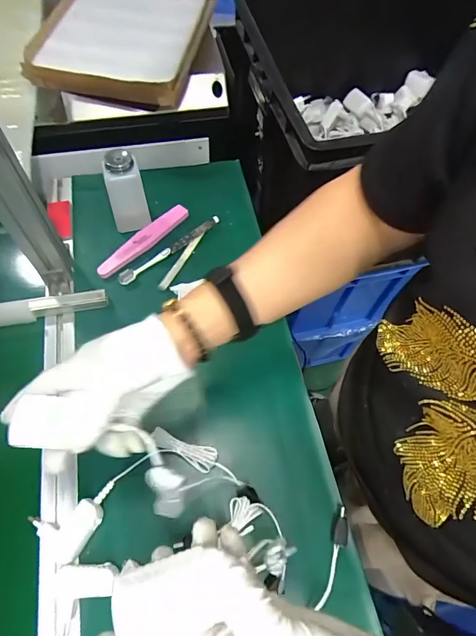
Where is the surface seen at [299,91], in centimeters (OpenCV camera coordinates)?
(12.6, -46.5, 79.1)

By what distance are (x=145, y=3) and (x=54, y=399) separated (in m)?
0.846

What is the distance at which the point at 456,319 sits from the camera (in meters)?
0.208

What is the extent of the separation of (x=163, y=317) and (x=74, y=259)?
0.338 m

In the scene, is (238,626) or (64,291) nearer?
(238,626)

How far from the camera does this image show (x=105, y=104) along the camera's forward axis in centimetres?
67.5

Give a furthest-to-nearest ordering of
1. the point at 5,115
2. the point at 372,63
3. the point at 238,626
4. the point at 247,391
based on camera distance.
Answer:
the point at 372,63 → the point at 5,115 → the point at 247,391 → the point at 238,626

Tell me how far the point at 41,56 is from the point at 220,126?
0.330 meters

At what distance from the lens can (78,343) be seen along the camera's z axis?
0.557 metres

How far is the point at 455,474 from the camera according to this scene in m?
0.233

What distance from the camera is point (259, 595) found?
0.211m

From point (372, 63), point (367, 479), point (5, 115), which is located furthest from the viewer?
point (372, 63)

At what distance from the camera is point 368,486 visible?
412 millimetres

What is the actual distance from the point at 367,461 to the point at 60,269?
463mm

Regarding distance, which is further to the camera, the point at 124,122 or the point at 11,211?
the point at 124,122

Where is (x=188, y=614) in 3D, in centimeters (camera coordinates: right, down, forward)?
(-2.8, 16.7, 21.7)

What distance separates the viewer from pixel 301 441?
0.515m

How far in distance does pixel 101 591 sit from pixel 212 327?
282 mm

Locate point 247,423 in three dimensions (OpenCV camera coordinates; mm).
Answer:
(13, 146, 534)

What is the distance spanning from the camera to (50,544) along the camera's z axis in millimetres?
387

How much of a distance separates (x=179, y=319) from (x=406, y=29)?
2.766ft

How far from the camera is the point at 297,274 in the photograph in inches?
13.20

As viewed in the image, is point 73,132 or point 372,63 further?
point 372,63
